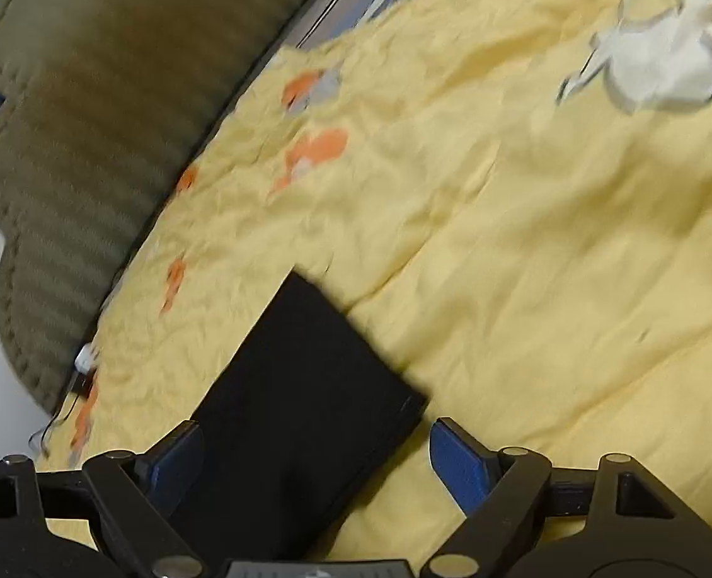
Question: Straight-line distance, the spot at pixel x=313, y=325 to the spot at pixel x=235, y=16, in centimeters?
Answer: My estimate is 130.8 cm.

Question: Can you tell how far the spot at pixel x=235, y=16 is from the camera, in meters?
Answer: Its depth is about 1.189 m.

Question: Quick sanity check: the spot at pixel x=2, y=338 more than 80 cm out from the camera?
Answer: yes

